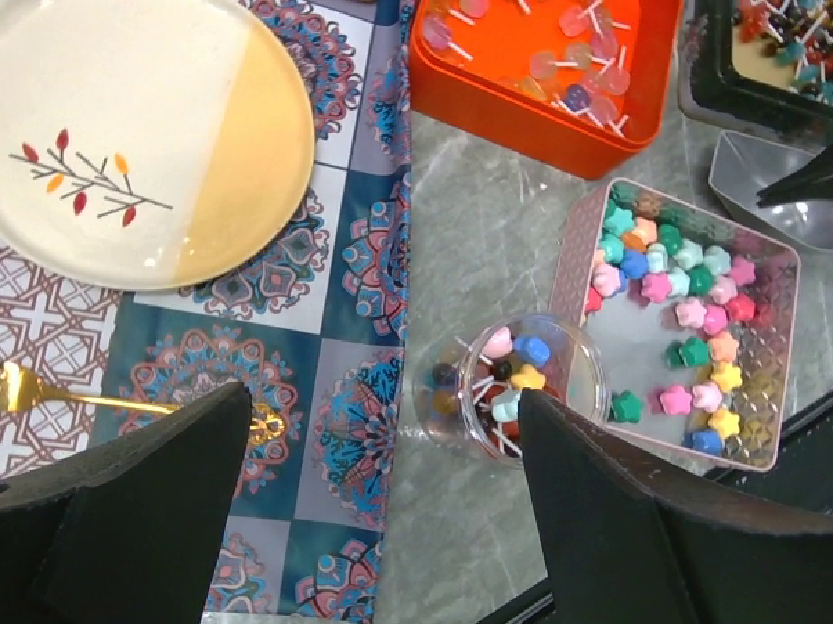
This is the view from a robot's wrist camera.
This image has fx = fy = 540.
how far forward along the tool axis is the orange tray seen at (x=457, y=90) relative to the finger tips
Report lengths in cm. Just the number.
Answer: 27.1
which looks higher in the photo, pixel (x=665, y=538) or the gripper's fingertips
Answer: the gripper's fingertips
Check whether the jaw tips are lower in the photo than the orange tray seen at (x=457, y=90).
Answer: yes
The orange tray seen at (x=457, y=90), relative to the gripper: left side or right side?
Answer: right
